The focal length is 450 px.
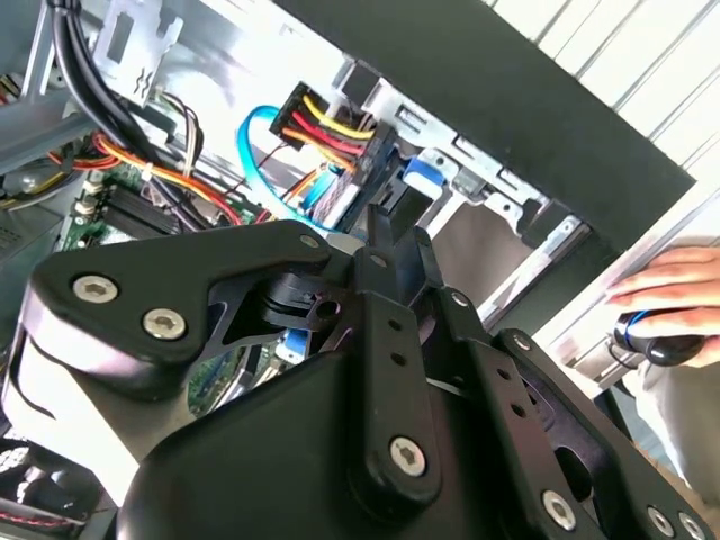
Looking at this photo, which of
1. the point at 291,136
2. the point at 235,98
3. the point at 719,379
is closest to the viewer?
the point at 291,136

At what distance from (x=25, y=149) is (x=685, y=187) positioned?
0.303 m

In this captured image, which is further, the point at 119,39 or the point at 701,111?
the point at 701,111

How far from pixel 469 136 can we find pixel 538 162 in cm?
2.8

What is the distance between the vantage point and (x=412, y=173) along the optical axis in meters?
0.175

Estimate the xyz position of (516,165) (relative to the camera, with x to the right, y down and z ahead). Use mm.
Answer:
(58, -37, 162)

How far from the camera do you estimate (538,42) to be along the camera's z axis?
298mm

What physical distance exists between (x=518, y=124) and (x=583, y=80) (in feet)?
0.664

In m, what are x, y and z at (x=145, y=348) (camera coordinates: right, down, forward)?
(-0.031, 0.012, 0.065)

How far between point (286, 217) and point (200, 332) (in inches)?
4.41

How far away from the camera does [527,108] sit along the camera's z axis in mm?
152

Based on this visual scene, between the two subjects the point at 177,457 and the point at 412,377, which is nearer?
the point at 177,457

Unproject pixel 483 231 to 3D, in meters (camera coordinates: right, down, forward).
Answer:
(0.078, -0.023, 0.278)

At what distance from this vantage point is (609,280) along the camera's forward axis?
391 millimetres

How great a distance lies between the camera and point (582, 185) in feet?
0.543

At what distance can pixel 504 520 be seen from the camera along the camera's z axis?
6.7cm

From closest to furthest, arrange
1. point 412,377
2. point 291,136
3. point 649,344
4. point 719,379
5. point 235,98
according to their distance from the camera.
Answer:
point 412,377, point 291,136, point 235,98, point 649,344, point 719,379

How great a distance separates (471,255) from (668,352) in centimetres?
21.9

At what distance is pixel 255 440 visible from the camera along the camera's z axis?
0.063 meters

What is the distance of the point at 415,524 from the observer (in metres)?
0.062

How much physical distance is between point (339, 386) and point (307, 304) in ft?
0.118

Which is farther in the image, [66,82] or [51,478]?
[51,478]

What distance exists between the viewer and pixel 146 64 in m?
0.250
